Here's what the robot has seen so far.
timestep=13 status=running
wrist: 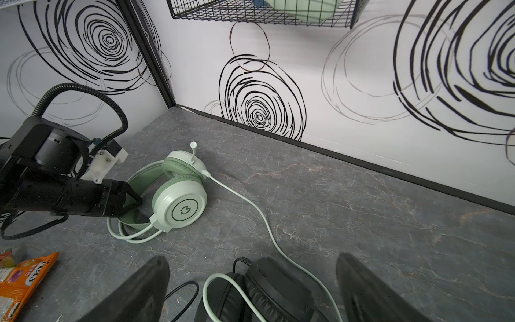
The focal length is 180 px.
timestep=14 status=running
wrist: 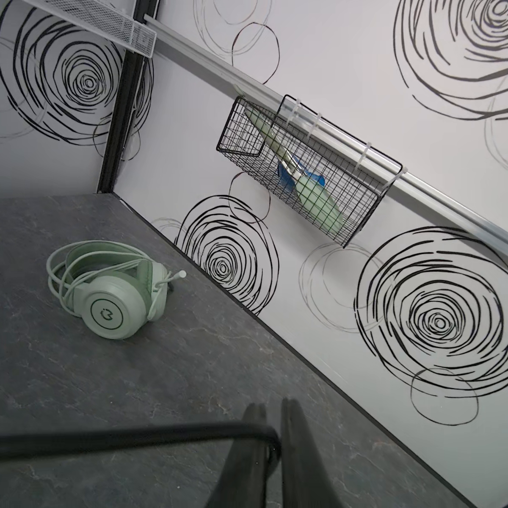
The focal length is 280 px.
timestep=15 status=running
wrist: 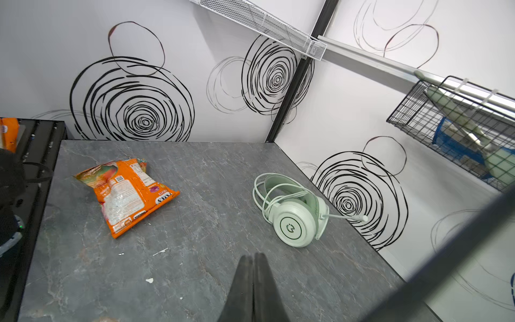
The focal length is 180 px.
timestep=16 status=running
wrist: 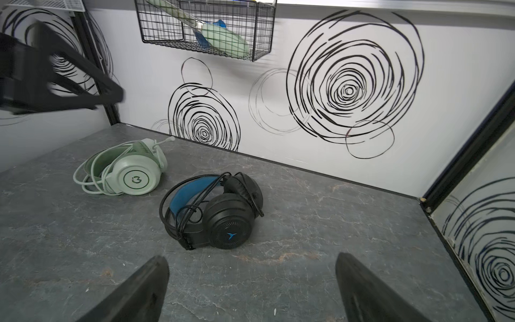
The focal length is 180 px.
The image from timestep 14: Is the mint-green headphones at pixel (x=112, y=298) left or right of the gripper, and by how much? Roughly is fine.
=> Estimate: 9 in left.
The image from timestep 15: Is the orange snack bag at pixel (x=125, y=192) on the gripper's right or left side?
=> It's left for the orange snack bag at pixel (x=125, y=192).
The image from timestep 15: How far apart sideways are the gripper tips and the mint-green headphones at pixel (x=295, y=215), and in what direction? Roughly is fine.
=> Should be 4 in right.
